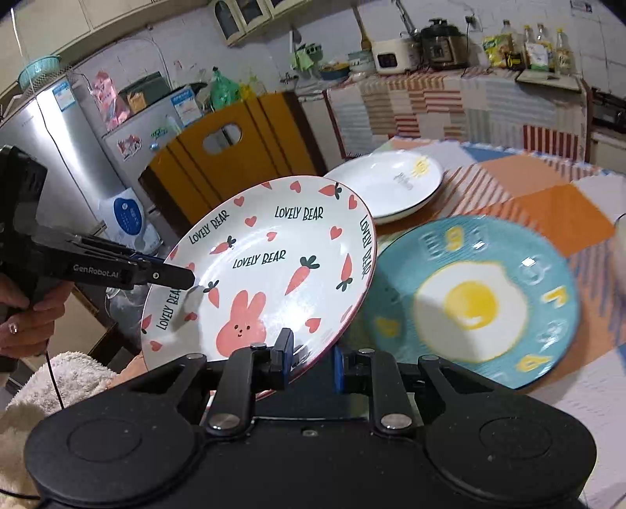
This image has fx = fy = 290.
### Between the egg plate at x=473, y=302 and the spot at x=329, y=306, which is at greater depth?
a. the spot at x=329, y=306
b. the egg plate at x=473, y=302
b. the egg plate at x=473, y=302

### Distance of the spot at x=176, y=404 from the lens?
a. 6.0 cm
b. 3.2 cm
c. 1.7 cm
a. 6.0 cm

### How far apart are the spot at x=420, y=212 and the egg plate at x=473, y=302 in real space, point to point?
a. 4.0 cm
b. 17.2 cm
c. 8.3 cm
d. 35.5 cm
b. 17.2 cm

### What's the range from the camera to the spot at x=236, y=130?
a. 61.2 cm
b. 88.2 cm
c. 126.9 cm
a. 61.2 cm

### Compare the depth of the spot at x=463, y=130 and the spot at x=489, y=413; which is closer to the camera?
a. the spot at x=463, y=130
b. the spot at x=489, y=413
b. the spot at x=489, y=413

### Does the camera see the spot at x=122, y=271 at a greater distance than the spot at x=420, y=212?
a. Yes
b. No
b. No

